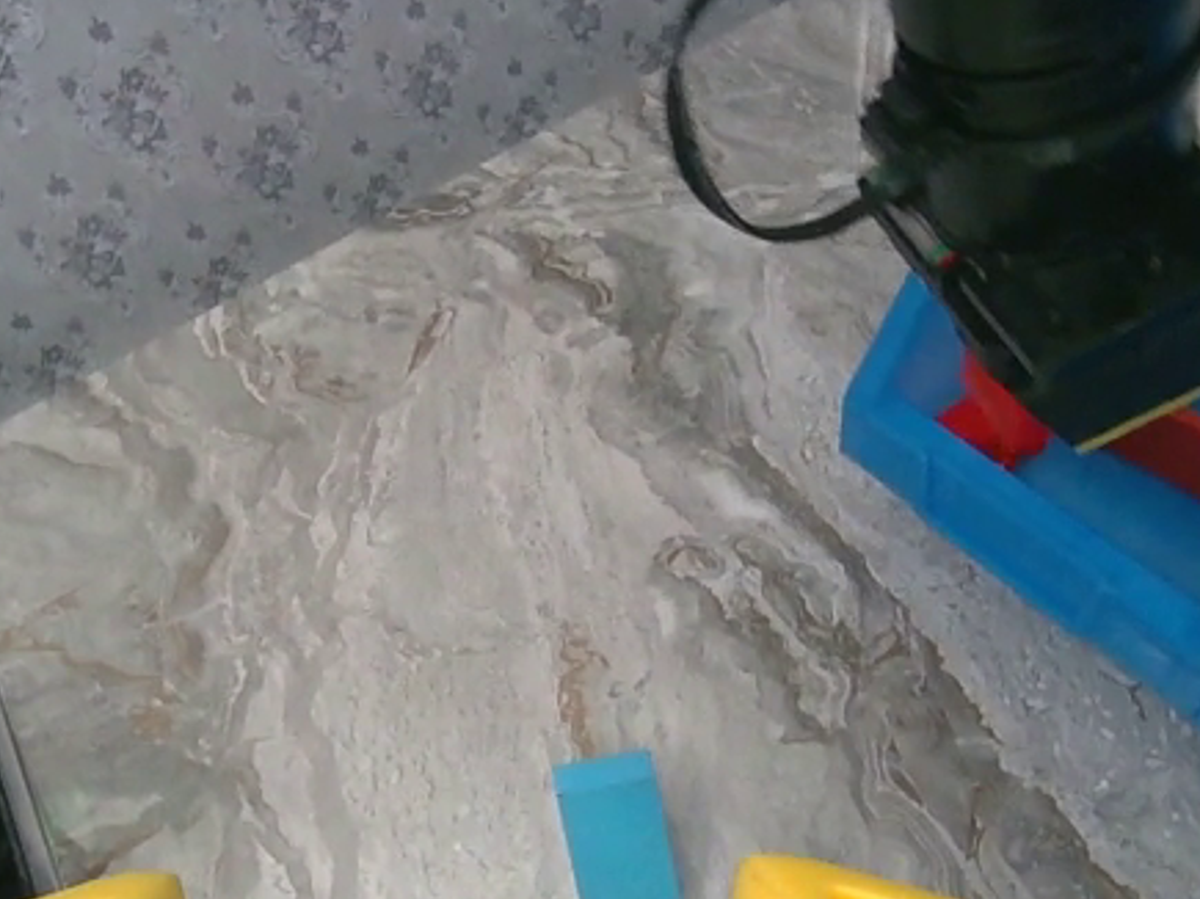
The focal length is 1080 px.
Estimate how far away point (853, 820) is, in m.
0.361
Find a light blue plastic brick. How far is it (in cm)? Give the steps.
Position in the image: (611, 801)
Opposite edges: (571, 855), (669, 835)
Apparent span = √((669 - 571)² + (855 - 835)²) = 100 px
True span ≈ 3.1 cm
Distance = focal length × true span / apparent span = 1080 × 3.1 / 100 = 33.5 cm
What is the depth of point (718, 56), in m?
0.670
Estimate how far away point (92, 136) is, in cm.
58.6
